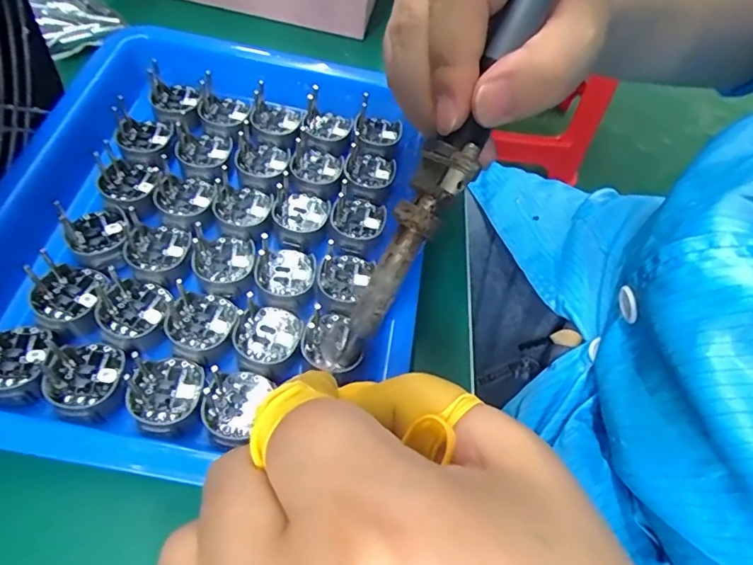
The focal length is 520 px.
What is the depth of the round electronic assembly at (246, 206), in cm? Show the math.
Edge pixels: (212, 204), (269, 216)
True span ≈ 2.7 cm
Span in pixels = √((269 − 212)² + (216 − 204)²) = 58 px
Depth = focal length × true span ÷ span in pixels = 520 × 2.7 ÷ 58 = 24.2 cm
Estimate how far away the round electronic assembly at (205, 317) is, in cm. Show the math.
Edge pixels: (169, 307), (231, 332)
True span ≈ 2.7 cm
Span in pixels = √((231 − 169)² + (332 − 307)²) = 67 px
Depth = focal length × true span ÷ span in pixels = 520 × 2.7 ÷ 67 = 21.0 cm
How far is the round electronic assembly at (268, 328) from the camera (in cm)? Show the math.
Edge pixels: (237, 322), (295, 352)
True span ≈ 2.6 cm
Span in pixels = √((295 − 237)² + (352 − 322)²) = 65 px
Depth = focal length × true span ÷ span in pixels = 520 × 2.6 ÷ 65 = 20.8 cm
